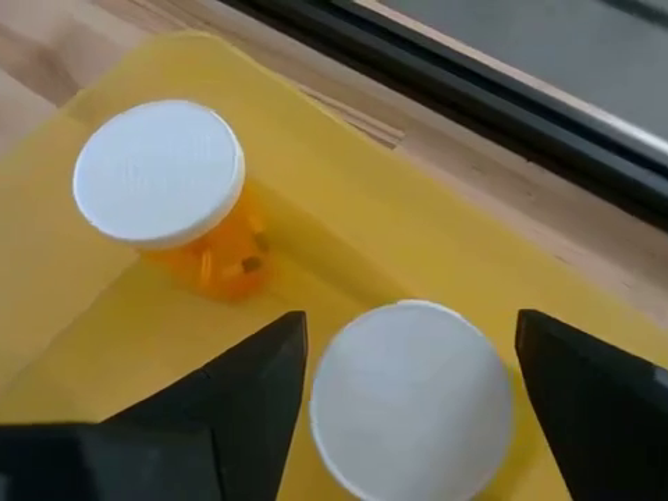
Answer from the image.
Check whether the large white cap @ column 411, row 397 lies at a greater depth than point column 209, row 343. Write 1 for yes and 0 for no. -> 0
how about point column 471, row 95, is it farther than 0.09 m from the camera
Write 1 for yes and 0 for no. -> 1
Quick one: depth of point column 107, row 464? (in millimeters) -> Estimated at 41 mm.
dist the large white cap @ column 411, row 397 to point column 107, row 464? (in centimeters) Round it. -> Roughly 6 cm in a straight line.
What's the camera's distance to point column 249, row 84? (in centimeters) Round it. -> That's 21 cm.
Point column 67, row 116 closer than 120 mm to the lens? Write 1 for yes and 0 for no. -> 0
